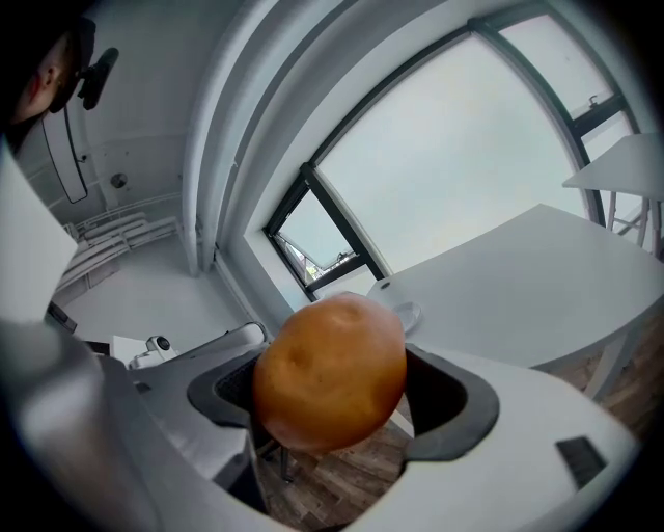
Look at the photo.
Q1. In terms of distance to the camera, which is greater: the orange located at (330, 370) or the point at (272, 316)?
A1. The point at (272, 316)

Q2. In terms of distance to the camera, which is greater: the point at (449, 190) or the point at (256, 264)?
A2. The point at (256, 264)

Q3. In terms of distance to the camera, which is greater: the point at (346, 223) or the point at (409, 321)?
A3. The point at (346, 223)

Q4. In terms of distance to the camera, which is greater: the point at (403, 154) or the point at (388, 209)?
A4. The point at (388, 209)

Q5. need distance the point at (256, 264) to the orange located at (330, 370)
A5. Approx. 70.3 in

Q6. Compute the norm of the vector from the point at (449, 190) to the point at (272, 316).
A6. Approx. 92.1 in

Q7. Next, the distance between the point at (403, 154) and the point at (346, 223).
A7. Approx. 24.6 in

